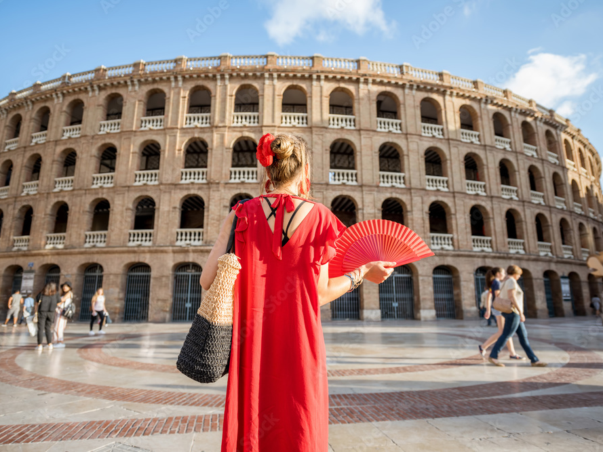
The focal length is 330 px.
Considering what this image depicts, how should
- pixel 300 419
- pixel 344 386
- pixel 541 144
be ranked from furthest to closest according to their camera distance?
pixel 541 144 > pixel 344 386 > pixel 300 419

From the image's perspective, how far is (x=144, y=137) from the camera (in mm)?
20020

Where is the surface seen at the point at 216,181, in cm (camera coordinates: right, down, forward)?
(-486, -257, 1903)

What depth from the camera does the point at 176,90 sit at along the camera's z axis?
808 inches

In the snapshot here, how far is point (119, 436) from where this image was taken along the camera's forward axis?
10.6 feet

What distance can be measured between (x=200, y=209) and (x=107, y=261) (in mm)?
6958

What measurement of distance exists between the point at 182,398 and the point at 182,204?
1966 centimetres

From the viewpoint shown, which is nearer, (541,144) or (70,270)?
(70,270)

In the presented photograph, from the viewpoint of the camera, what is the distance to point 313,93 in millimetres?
20314

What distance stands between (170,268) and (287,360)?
18.1 m

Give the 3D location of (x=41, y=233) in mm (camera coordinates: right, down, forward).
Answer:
(-15444, 439, 19544)

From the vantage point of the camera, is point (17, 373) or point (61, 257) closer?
point (17, 373)

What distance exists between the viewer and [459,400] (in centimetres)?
441

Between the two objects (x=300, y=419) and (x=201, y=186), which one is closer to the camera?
(x=300, y=419)

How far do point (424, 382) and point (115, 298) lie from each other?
57.0 feet

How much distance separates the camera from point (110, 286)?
1800 centimetres

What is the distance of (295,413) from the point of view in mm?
1449

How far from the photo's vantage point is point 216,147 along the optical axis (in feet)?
64.0

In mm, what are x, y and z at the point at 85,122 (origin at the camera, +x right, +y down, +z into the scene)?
(-13551, -6522, 20705)

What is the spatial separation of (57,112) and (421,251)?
1055 inches

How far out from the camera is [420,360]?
7185 mm

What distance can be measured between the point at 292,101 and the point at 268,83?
8.61ft

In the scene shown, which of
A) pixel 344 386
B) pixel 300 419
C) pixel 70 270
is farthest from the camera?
pixel 70 270
